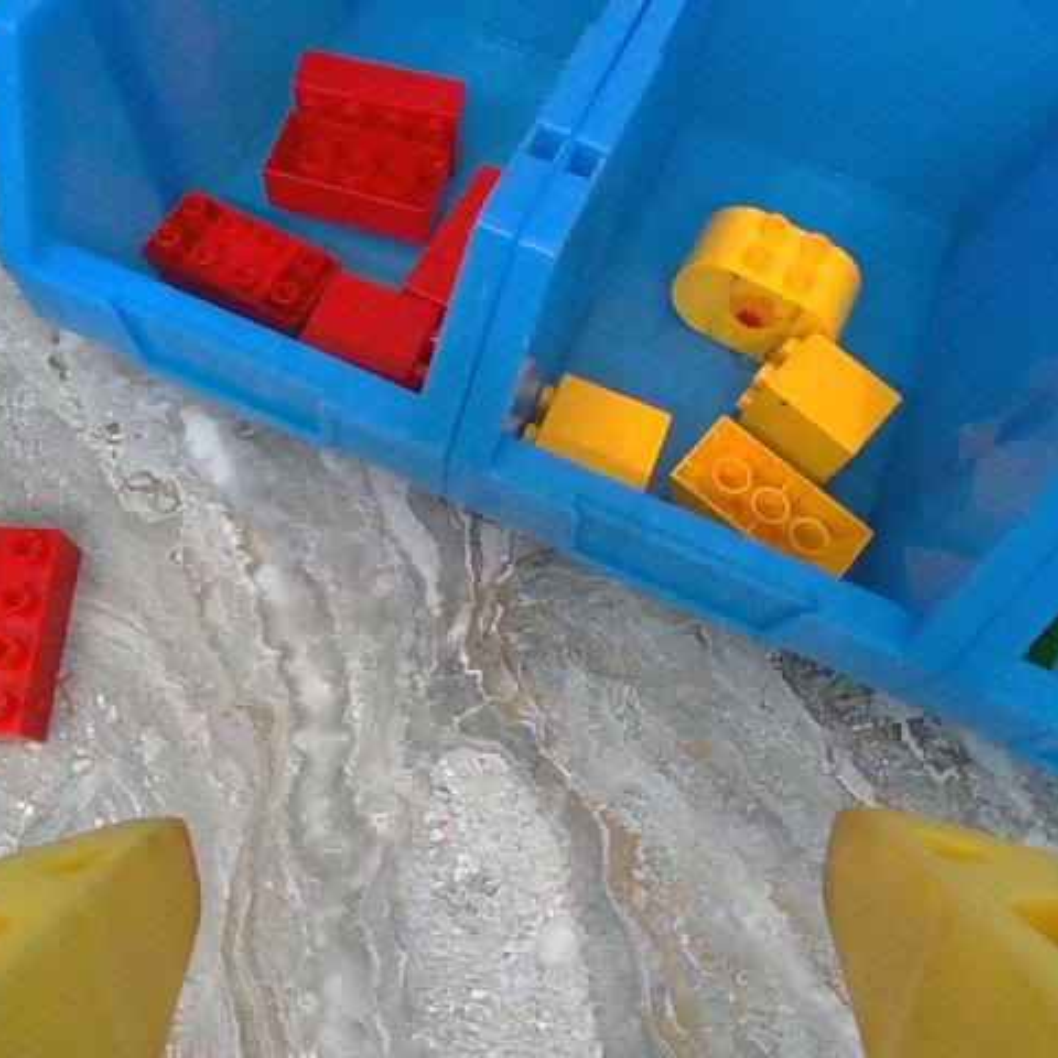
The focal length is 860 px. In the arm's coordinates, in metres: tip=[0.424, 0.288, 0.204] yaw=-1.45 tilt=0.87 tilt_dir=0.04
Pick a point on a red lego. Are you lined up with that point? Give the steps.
Red lego: pixel (7, 594)
Going straight down, the gripper lands at: (453, 899)
Offset right in the picture ≈ -0.137 m
Offset up in the picture ≈ 0.085 m
Picture right, in the arm's axes = (cos(yaw), sin(yaw)) = (cos(-1.45), sin(-1.45)) = (0.121, -0.993)
Picture up, in the arm's axes = (-sin(yaw), cos(yaw)) = (0.993, 0.121)
Move = offset right * picture right + offset up * picture up = -0.137 * (0.121, -0.993) + 0.085 * (0.993, 0.121) = (0.068, 0.146) m
Target = tip + move = (0.424, 0.288) + (0.068, 0.146) = (0.492, 0.434) m
Length of the move = sqrt(0.068^2 + 0.146^2) = 0.161 m
Lined up (within 0.02 m)? 0.161 >= 0.02, so no
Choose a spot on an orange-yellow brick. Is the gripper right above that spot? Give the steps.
Orange-yellow brick: pixel (728, 479)
Going straight down, the gripper lands at: (453, 899)
Offset right in the picture ≈ 0.092 m
Offset up in the picture ≈ 0.131 m
Picture right, in the arm's axes = (cos(yaw), sin(yaw)) = (cos(-1.45), sin(-1.45)) = (0.121, -0.993)
Picture up, in the arm's axes = (-sin(yaw), cos(yaw)) = (0.993, 0.121)
Move = offset right * picture right + offset up * picture up = 0.092 * (0.121, -0.993) + 0.131 * (0.993, 0.121) = (0.141, -0.076) m
Target = tip + move = (0.424, 0.288) + (0.141, -0.076) = (0.565, 0.212) m
Length of the move = sqrt(0.141^2 + (-0.076)^2) = 0.160 m
Lined up (within 0.02 m)? 0.160 >= 0.02, so no
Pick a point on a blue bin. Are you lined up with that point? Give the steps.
Blue bin: pixel (131, 104)
Going straight down, the gripper lands at: (453, 899)
Offset right in the picture ≈ -0.108 m
Offset up in the picture ≈ 0.231 m
Picture right, in the arm's axes = (cos(yaw), sin(yaw)) = (cos(-1.45), sin(-1.45)) = (0.121, -0.993)
Picture up, in the arm's axes = (-sin(yaw), cos(yaw)) = (0.993, 0.121)
Move = offset right * picture right + offset up * picture up = -0.108 * (0.121, -0.993) + 0.231 * (0.993, 0.121) = (0.216, 0.135) m
Target = tip + move = (0.424, 0.288) + (0.216, 0.135) = (0.640, 0.423) m
Length of the move = sqrt(0.216^2 + 0.135^2) = 0.255 m
Lined up (within 0.02 m)? 0.255 >= 0.02, so no
